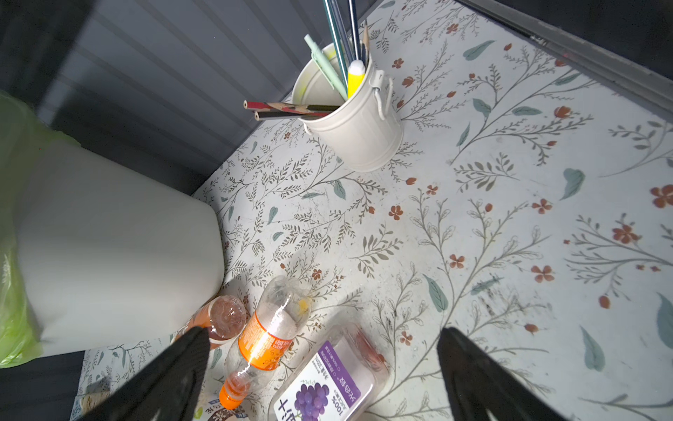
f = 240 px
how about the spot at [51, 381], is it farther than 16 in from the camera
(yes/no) Yes
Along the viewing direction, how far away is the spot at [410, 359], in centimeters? 22.9 cm
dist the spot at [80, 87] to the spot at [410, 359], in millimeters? 592 mm
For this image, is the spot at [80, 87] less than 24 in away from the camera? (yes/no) Yes
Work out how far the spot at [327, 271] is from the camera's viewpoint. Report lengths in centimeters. 30.9 cm
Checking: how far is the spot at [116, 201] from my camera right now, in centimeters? 30.9 cm
